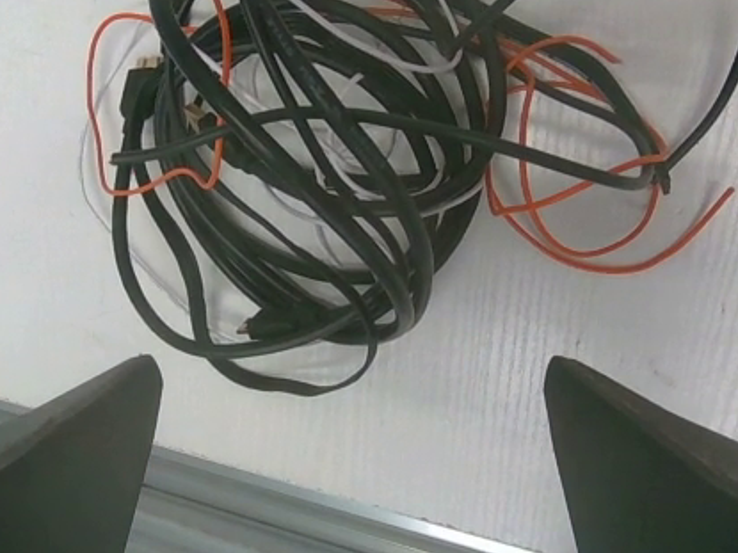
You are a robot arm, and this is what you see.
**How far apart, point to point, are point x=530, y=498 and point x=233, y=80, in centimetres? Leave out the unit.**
19.7

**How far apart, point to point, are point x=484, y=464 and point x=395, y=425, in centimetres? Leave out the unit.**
3.8

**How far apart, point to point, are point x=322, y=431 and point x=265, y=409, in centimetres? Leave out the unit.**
2.7

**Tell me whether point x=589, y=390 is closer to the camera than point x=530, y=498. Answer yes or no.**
yes

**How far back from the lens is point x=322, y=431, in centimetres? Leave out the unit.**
28.9

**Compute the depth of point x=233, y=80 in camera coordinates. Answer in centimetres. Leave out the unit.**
26.9

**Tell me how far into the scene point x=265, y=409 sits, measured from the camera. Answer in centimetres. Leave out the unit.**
29.7

